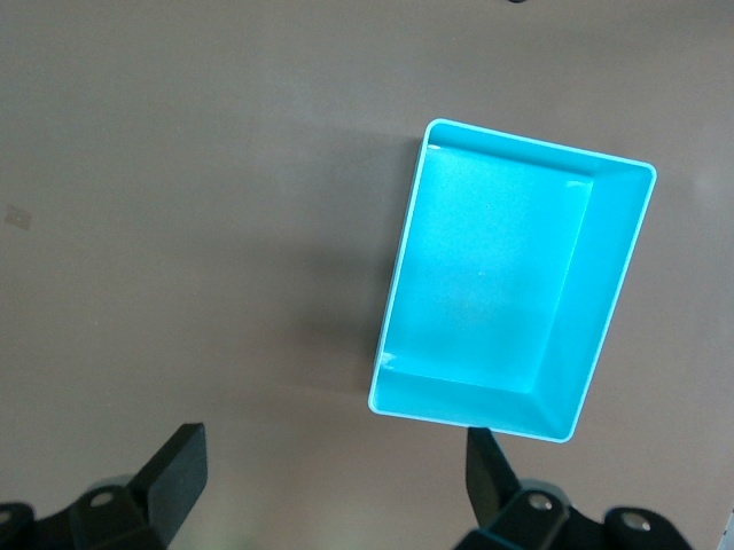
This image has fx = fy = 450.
real distance the surface at column 388, row 128 to the surface at column 96, row 273: 40.4 centimetres
point-to-point distance the surface at column 579, row 449–the surface at column 694, row 479: 18.1 centimetres
the surface at column 388, row 128 depth: 52.5 centimetres
the surface at column 96, row 273 camera range: 55.4 centimetres
the surface at column 680, row 494 behind the surface at column 577, row 224 (depth): 9.0 centimetres
